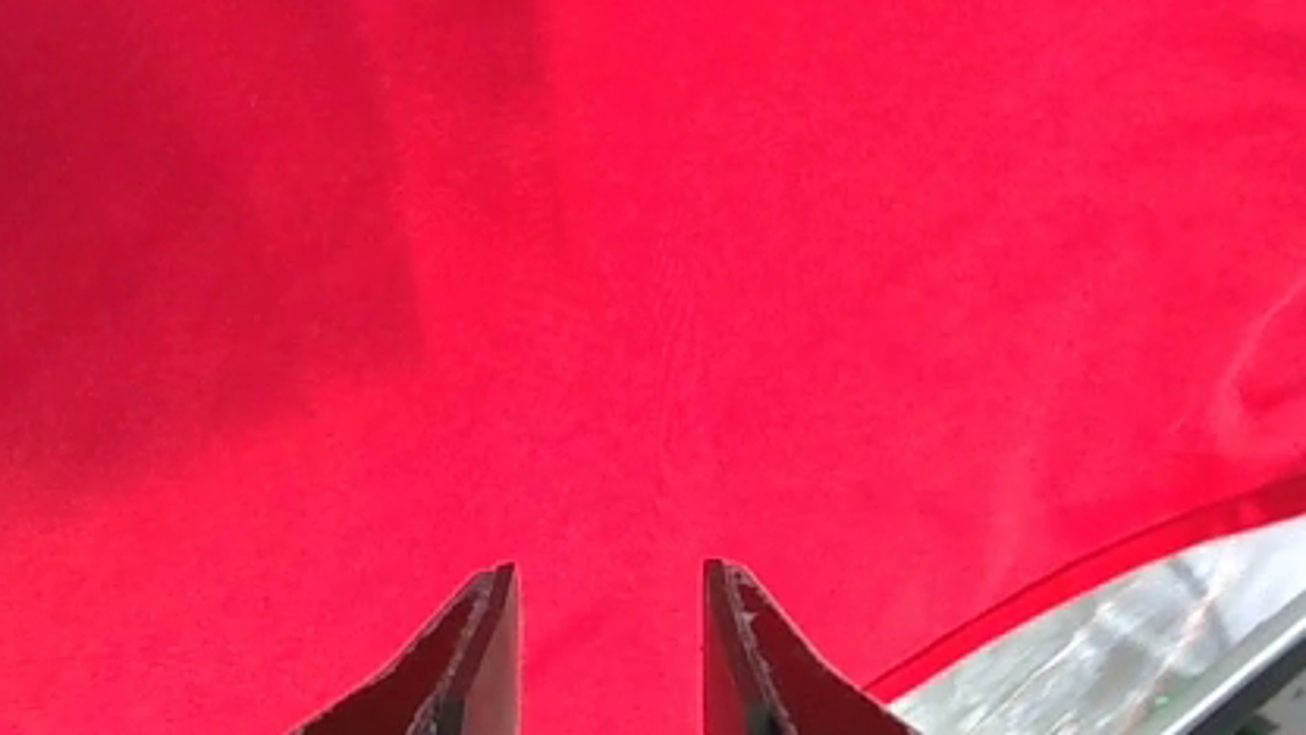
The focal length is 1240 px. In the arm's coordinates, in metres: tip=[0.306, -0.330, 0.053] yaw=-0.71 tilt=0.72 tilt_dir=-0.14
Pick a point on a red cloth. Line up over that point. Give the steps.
Red cloth: at (237, 164)
Where the gripper would land: (429, 446)
Offset right in the picture ≈ -0.022 m
Offset up in the picture ≈ 0.047 m
Picture right, in the arm's axes = (cos(yaw), sin(yaw)) = (cos(-0.71), sin(-0.71)) = (0.758, -0.652)
Picture up, in the arm's axes = (-sin(yaw), cos(yaw)) = (0.652, 0.758)
Move = offset right × picture right + offset up × picture up = -0.022 × (0.758, -0.652) + 0.047 × (0.652, 0.758) = (0.014, 0.050) m
Target = tip + move = (0.306, -0.330) + (0.014, 0.050) = (0.320, -0.280) m
Length of the move = √(0.014² + 0.050²) = 0.052 m
Lined up before the move (within 0.02 m)? 0.052 ≥ 0.02, so no
